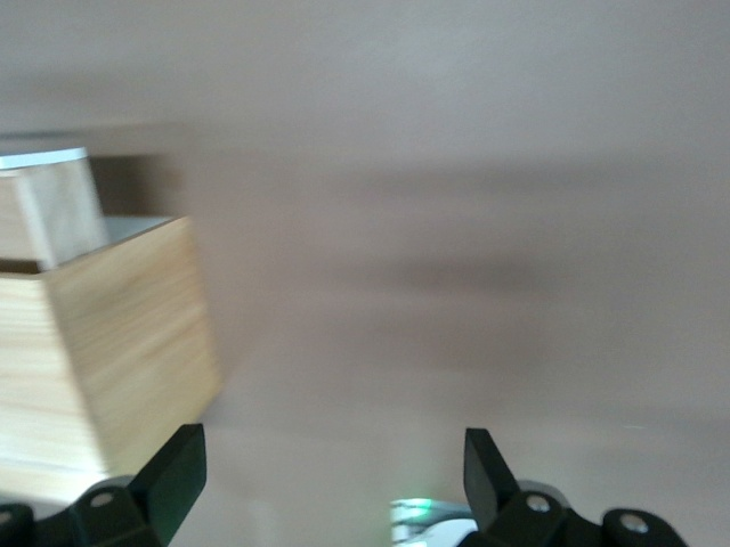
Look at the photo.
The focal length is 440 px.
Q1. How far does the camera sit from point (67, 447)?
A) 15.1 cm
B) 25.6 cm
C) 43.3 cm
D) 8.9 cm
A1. C)

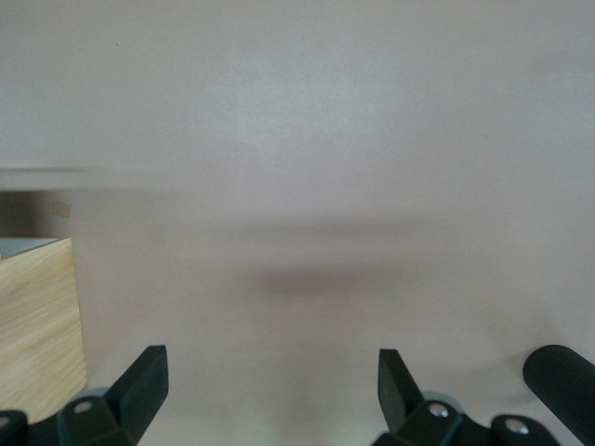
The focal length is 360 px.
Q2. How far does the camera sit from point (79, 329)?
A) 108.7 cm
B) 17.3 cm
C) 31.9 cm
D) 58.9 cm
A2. D)

